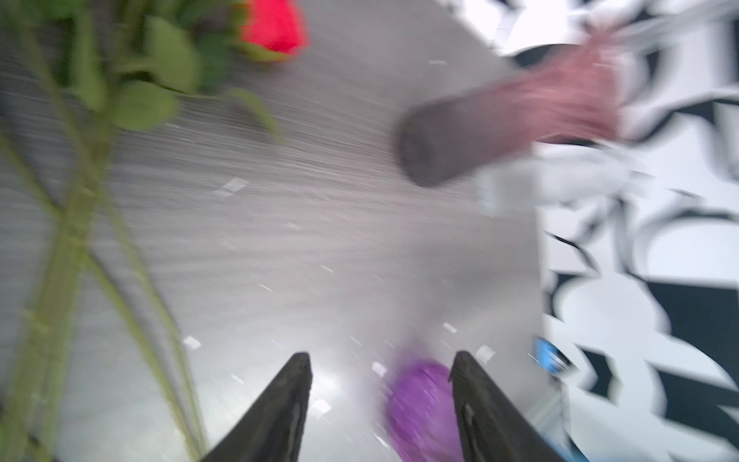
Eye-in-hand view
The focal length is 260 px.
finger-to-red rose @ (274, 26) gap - 24.4 cm
